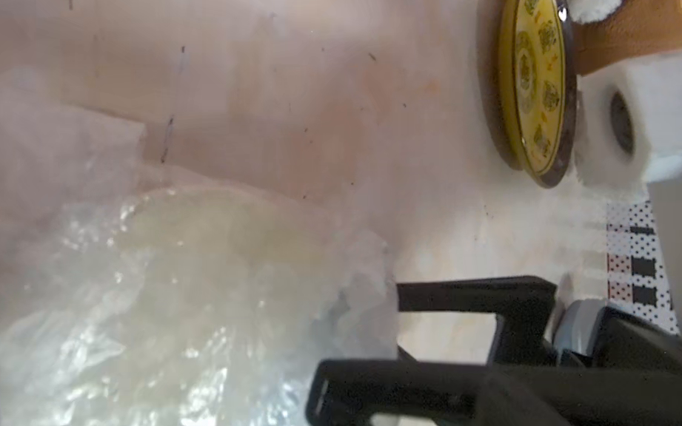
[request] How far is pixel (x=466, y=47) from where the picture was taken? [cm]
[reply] around 31.3 centimetres
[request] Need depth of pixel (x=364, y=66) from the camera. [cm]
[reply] around 22.3 centimetres
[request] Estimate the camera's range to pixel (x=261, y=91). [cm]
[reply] around 16.9 centimetres
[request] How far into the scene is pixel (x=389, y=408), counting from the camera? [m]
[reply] around 0.134 metres
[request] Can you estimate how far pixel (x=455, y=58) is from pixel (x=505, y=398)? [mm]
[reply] around 236 millimetres
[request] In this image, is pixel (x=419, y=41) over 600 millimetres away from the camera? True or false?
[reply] false
